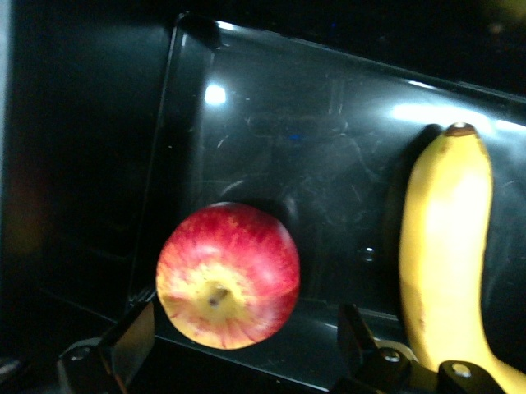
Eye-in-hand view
With respect to the gripper, is the banana located on the left or on the right?

right

Q: lateral offset of the apple from the end effector's fingertips. (Unit: millimeters) Just the number. Positive means left.

7

What's the z-distance of the banana from the camera? (Unit: millimeters) Just the number.

158

